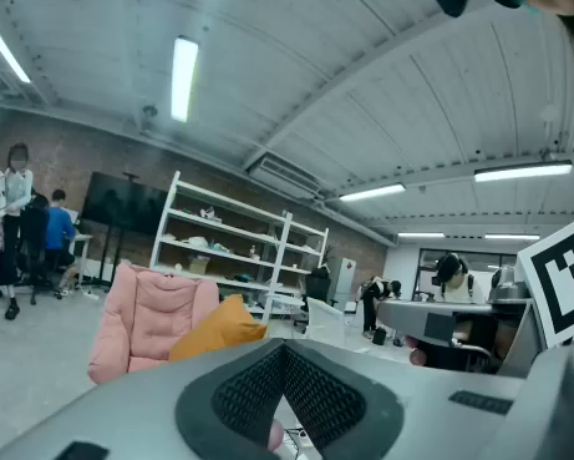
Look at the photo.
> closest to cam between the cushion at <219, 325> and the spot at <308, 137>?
The cushion at <219, 325>
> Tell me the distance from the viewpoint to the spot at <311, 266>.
4.55 meters
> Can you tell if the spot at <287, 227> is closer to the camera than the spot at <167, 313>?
No
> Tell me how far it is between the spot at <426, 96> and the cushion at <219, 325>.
2.50 meters
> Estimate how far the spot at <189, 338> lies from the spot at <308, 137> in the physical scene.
2.76 meters
